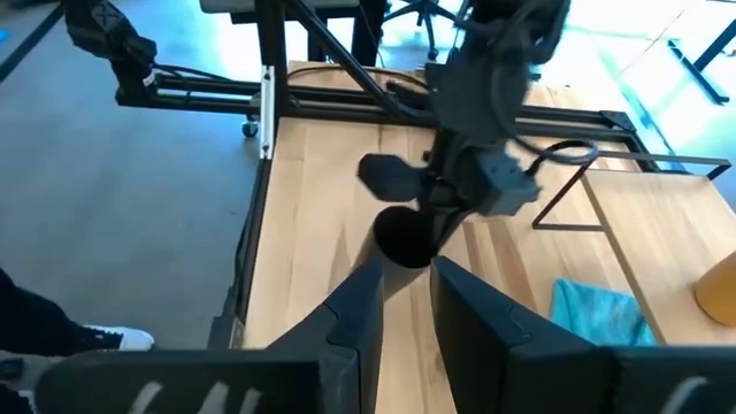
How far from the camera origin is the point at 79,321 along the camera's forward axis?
1.360 m

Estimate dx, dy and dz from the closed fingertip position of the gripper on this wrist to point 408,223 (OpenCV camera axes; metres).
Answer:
(0.024, -0.003, 0.267)

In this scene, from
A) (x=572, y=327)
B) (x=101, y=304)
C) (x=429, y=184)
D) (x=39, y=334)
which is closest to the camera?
(x=429, y=184)

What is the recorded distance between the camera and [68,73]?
2.203 metres

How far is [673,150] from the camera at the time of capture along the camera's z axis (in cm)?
235.3

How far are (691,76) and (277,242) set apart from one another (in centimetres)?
381.4

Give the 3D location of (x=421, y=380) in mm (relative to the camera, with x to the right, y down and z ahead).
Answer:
(59, 218, 472)

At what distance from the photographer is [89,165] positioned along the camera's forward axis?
1.802m

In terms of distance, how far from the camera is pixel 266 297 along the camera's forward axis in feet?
1.667

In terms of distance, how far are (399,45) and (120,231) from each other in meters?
2.104

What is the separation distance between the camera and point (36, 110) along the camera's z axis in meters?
1.985

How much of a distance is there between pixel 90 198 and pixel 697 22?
516.7cm

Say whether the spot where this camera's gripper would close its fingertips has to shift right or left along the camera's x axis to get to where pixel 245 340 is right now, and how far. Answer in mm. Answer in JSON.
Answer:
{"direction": "left", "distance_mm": 174}

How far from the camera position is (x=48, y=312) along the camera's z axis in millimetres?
1170

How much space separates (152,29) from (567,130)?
2.767 m

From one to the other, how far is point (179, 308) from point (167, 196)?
58.8 cm

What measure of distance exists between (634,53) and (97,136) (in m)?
3.918

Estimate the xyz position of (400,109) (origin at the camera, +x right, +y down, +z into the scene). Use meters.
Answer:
(0.051, -0.195, 0.735)

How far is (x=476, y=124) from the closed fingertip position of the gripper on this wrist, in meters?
0.210

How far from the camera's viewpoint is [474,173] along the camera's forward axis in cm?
32.3

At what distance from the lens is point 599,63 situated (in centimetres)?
288.3

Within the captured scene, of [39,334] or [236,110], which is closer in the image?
[236,110]

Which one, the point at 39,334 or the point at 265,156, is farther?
the point at 39,334

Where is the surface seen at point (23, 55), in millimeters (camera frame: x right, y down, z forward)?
(-2150, -935, 2258)

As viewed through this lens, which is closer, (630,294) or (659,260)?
(659,260)

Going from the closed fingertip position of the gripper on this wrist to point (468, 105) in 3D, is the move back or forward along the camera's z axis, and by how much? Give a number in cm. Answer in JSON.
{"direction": "forward", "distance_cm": 17.4}

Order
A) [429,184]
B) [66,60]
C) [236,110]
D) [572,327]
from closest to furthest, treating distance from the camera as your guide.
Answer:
1. [429,184]
2. [572,327]
3. [236,110]
4. [66,60]
